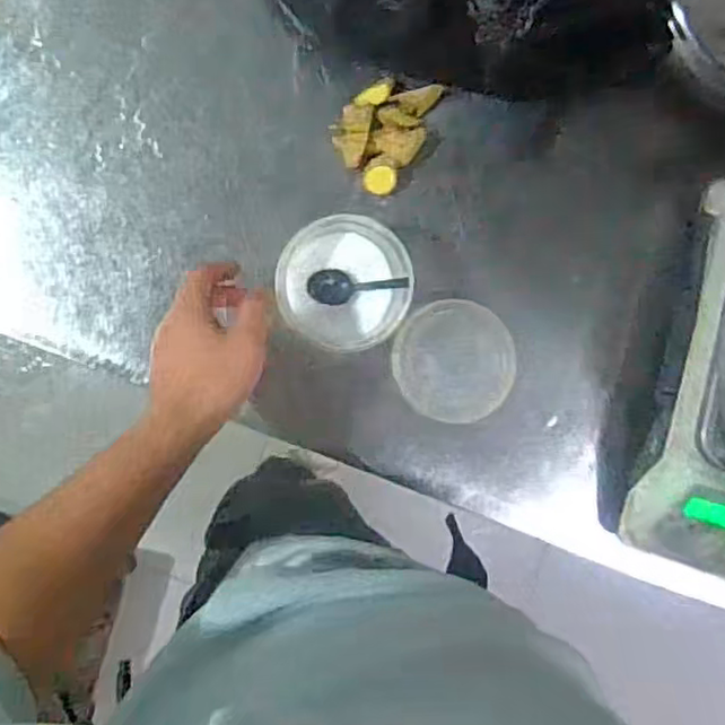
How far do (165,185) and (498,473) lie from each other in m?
0.40

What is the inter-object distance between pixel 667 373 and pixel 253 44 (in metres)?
0.49

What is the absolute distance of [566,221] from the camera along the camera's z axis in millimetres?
678

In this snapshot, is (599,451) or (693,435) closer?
(693,435)

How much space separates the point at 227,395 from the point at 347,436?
0.623 feet

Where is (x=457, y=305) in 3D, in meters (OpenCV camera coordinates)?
(0.087, -0.056, 0.661)

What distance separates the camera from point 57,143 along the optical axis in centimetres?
61.6

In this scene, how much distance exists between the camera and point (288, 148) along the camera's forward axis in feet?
2.12

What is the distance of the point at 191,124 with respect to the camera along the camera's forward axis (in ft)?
2.08

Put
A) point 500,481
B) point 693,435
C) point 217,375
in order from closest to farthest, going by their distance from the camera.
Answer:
point 217,375, point 693,435, point 500,481

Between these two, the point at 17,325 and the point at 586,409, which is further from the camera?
the point at 586,409

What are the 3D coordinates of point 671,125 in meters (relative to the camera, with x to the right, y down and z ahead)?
(0.270, -0.209, 0.619)

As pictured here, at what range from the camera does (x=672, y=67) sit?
592mm

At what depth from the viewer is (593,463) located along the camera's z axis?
27.28 inches

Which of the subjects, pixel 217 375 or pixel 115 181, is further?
pixel 115 181

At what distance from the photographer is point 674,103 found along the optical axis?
0.61 metres

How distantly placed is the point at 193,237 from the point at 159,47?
179 millimetres

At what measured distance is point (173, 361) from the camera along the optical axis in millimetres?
494

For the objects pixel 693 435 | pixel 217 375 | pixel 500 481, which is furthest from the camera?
pixel 500 481

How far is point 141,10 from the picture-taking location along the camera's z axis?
61.9cm

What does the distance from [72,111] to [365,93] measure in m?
0.27

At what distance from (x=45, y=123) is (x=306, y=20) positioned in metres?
0.25

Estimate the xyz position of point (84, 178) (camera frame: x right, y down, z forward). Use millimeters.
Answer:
(-251, -167, 623)
